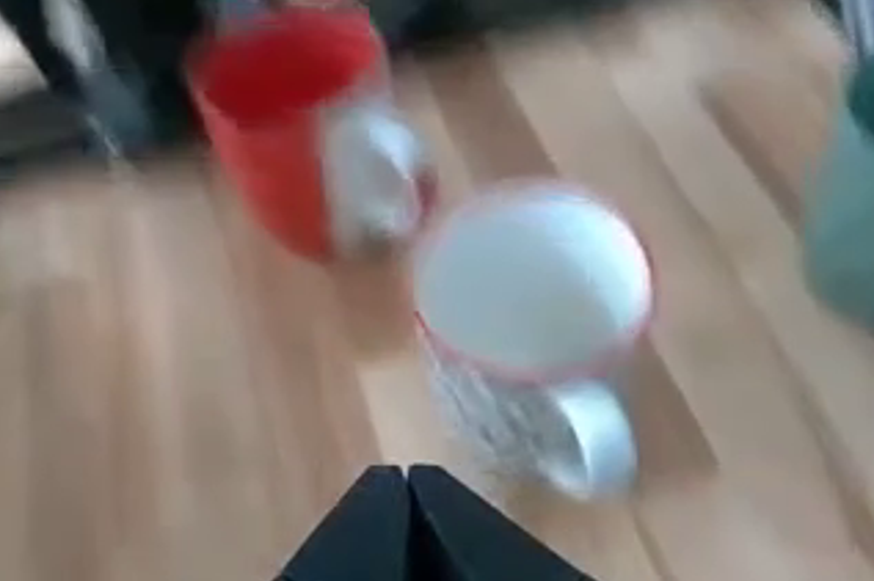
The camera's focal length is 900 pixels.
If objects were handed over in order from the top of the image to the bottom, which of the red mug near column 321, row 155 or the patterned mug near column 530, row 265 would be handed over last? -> The patterned mug
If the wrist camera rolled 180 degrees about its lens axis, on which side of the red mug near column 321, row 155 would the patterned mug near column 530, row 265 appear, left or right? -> Left
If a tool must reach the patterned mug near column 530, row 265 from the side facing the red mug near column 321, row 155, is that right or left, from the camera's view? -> Left
